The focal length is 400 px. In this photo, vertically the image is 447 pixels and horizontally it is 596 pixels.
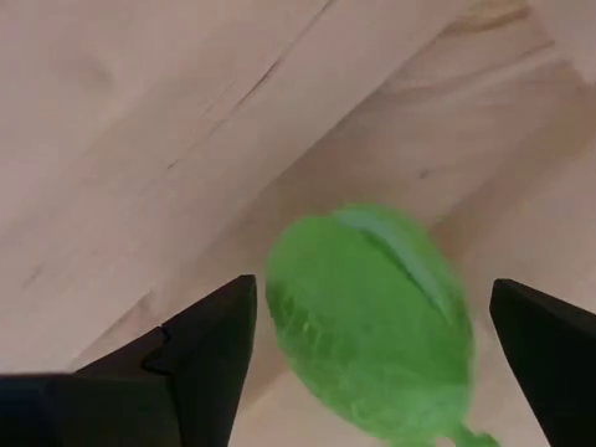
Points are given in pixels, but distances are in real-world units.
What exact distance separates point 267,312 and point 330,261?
0.133 feet

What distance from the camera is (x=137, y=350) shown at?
67mm

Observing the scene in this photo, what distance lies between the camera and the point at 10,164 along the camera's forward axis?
0.134m

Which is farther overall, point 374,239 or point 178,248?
point 178,248

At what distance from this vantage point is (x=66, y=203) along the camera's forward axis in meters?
0.135

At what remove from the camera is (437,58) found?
0.127m

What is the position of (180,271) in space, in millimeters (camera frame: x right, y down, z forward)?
(-38, 16, 136)

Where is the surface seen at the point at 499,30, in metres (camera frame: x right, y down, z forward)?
(0.066, -0.063, 0.126)

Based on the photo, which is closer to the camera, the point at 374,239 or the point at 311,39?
the point at 374,239

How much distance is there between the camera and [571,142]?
129 millimetres

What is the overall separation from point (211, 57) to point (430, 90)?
0.071 metres

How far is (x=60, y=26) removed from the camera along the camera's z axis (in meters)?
0.130

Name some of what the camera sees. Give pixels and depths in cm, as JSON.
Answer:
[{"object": "light green toy vegetable", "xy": [368, 325], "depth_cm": 10.2}]

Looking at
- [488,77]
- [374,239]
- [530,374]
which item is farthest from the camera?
[488,77]

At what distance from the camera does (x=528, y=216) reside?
0.131 metres

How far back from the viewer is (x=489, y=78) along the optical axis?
0.418ft

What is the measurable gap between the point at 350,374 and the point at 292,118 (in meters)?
0.079

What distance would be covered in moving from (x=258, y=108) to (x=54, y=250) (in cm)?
8.1
